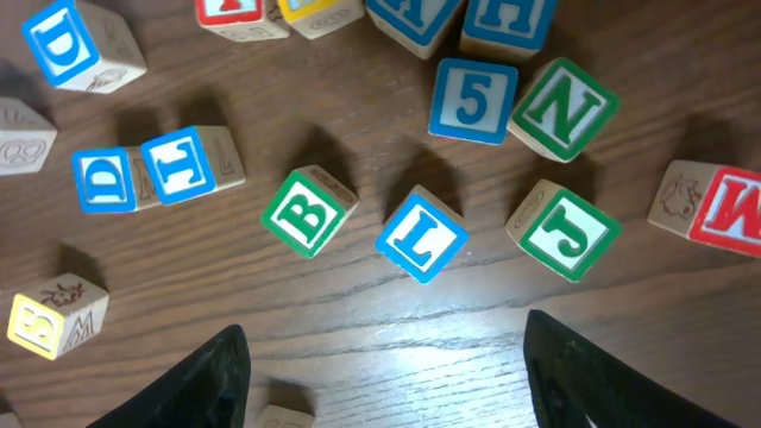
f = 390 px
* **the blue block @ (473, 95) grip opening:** 30 mm
